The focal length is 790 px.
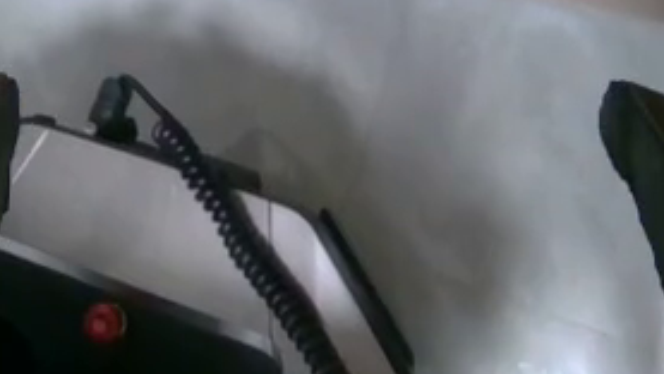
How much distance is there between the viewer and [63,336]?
1.874 ft

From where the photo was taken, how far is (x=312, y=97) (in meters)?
0.766

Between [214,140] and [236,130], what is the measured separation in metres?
0.025

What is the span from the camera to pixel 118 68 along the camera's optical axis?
0.807 meters

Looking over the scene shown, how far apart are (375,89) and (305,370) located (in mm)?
308

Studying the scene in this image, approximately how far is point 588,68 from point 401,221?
0.216m

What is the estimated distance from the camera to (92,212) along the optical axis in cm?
57.0

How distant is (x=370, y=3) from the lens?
2.433 ft

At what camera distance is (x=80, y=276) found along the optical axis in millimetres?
565

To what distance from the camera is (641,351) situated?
0.721m

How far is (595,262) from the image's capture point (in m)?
0.721

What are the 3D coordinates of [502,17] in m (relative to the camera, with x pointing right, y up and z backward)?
(0.152, 0.154, -0.720)

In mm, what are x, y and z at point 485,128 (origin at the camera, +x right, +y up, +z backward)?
(137, 54, -730)

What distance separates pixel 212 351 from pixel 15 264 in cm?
16.5

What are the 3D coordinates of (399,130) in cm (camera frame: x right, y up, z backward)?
(6.1, 5.4, -74.9)

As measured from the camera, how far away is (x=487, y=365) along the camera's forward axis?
2.459 ft
